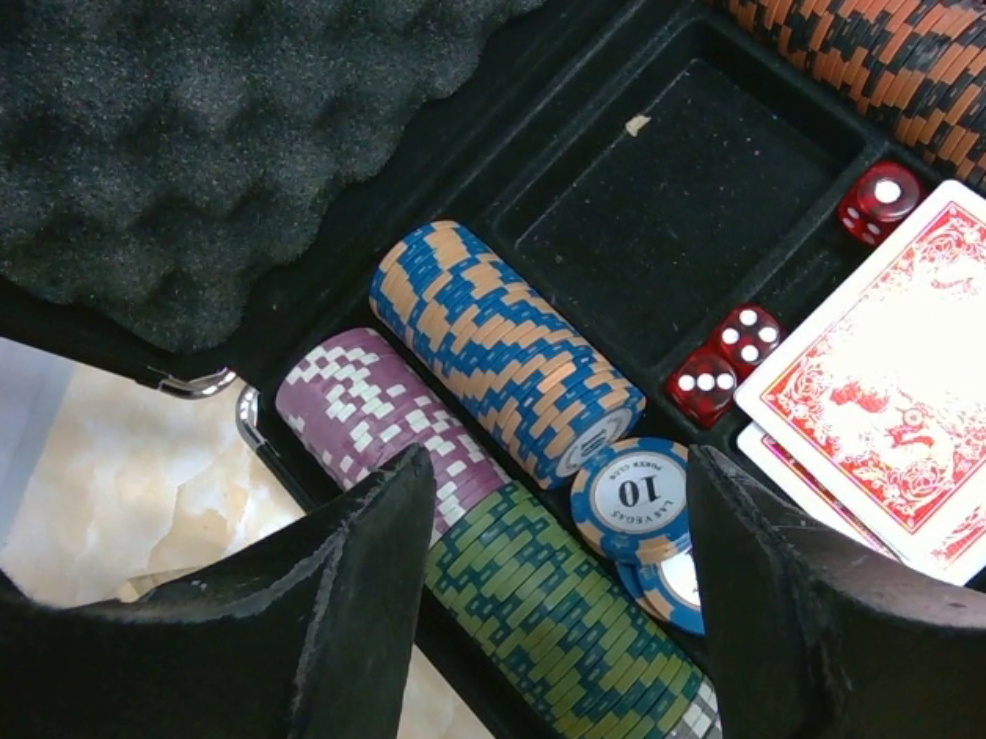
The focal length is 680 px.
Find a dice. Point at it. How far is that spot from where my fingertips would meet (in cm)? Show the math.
Where the fingertips would meet: pixel (559, 464), depth ≈ 14.9 cm
Dice: pixel (883, 200), depth ≈ 19.0 cm
Ahead = object depth - fingertip depth = 19.0 - 14.9 = 4.1 cm
Right of the fingertips ≈ 9.1 cm
Down from the fingertips ≈ -6.9 cm
Distance = √(ahead² + right² + down²) = √(4.1² + 9.1² + (-6.9)²) = 12.1 cm
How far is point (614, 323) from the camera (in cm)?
21.3
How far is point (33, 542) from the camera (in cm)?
25.8
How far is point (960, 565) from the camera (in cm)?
16.8
